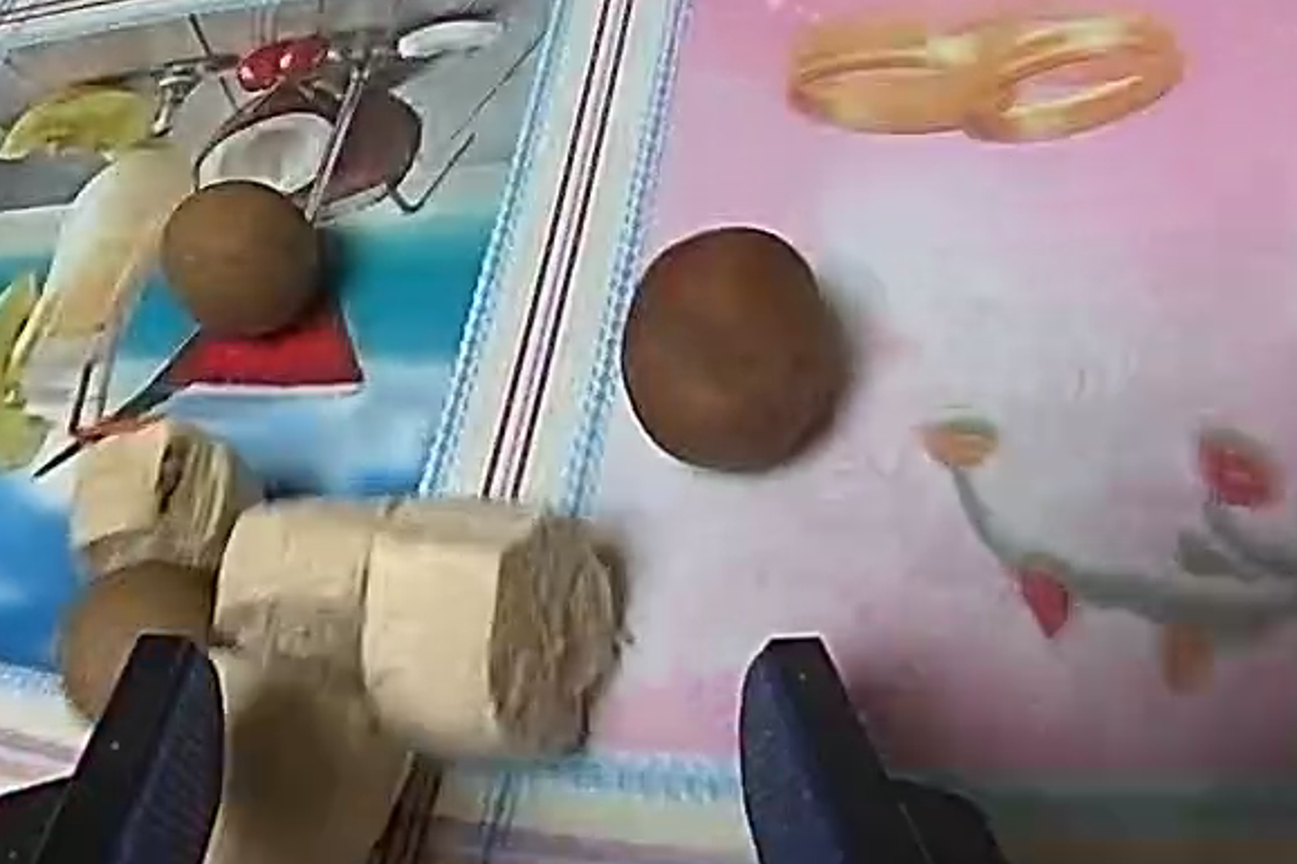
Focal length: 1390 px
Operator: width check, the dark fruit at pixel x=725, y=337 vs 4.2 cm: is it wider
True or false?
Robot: False
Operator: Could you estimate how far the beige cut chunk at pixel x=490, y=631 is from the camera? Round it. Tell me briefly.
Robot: 13 cm from the camera.
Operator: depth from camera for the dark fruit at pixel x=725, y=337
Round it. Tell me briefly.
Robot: About 14 cm.
